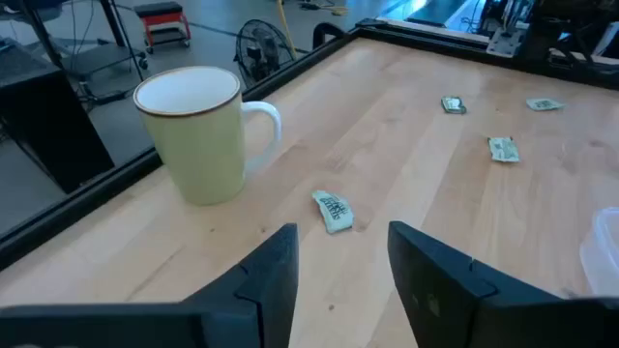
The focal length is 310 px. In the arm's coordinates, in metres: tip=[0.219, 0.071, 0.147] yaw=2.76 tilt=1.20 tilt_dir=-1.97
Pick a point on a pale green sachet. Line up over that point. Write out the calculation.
Pale green sachet: pixel (336, 211)
Going straight down, the gripper lands: below the image
Offset right in the image ≈ 0.021 m
Offset up in the image ≈ 0.150 m
Image right, in the arm's axes = (cos(yaw), sin(yaw)) = (cos(2.76), sin(2.76)) = (-0.928, 0.372)
Image up, in the arm's axes = (-sin(yaw), cos(yaw)) = (-0.372, -0.928)
Move = offset right * image right + offset up * image up = 0.021 * (-0.928, 0.372) + 0.150 * (-0.372, -0.928) = (-0.075, -0.131) m
Target = tip + move = (0.219, 0.071) + (-0.075, -0.131) = (0.144, -0.060) m
Length of the move = sqrt((-0.075)^2 + (-0.131)^2) = 0.151 m
Lined up already (within 0.02 m)? 0.151 >= 0.02, so no
